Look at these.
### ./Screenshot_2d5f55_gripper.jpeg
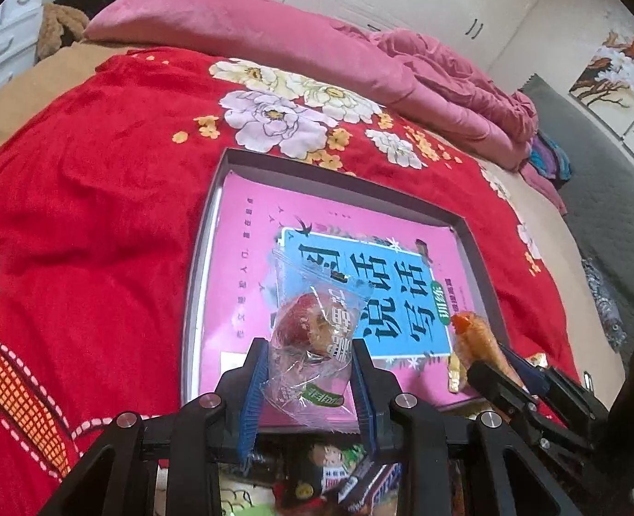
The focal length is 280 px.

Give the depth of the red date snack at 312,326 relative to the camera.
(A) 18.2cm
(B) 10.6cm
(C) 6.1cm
B
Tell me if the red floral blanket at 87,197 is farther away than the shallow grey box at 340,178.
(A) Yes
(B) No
B
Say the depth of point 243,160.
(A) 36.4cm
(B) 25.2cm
B
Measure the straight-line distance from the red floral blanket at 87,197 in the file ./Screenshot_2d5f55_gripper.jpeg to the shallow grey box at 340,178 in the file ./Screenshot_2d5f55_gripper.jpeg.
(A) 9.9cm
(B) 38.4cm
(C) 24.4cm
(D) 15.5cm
C
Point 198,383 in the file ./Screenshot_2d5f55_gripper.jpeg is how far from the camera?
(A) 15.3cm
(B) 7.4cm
A
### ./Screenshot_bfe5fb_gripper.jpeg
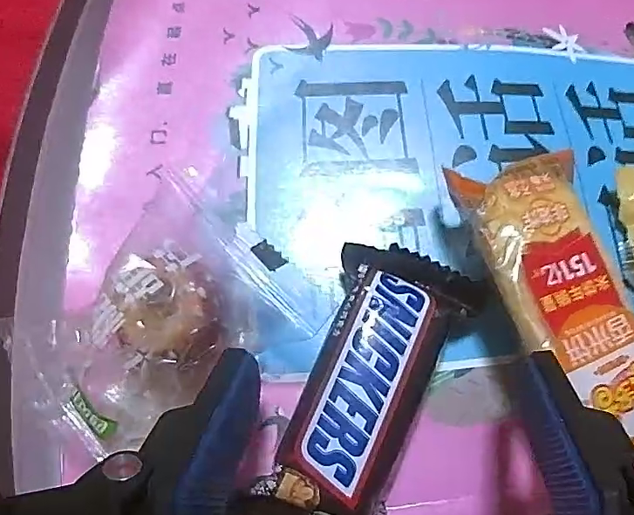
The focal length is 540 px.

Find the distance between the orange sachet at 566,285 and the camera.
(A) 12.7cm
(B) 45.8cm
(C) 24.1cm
A
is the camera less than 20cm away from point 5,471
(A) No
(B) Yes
B
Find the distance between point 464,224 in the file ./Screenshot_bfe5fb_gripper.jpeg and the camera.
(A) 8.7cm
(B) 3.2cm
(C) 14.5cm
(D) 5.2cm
C
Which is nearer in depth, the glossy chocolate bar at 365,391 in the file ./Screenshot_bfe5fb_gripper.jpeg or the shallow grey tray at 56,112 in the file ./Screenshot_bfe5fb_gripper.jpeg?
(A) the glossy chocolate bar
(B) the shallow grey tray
A
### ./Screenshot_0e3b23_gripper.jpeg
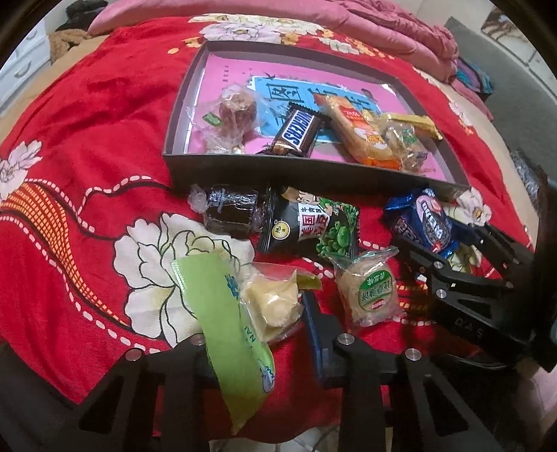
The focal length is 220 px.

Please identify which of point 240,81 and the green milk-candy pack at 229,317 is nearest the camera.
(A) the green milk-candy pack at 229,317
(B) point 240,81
A
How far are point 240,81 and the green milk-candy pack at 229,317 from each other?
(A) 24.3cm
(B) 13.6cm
A
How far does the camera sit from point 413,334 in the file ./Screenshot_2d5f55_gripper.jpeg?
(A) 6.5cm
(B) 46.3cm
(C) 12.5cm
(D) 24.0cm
D
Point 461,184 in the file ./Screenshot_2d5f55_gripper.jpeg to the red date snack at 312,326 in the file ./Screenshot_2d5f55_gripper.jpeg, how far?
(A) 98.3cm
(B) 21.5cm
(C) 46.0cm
C
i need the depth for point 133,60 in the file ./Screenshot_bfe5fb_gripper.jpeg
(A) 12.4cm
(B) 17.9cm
B
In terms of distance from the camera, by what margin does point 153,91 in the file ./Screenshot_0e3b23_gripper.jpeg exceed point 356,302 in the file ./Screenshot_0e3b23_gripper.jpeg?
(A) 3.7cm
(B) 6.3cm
B
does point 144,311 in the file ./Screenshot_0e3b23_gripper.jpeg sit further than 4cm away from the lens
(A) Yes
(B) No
A
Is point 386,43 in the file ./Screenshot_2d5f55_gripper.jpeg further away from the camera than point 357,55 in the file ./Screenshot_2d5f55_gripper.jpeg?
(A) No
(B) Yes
B
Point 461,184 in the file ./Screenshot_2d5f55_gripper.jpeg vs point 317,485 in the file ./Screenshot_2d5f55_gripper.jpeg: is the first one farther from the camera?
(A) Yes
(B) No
A
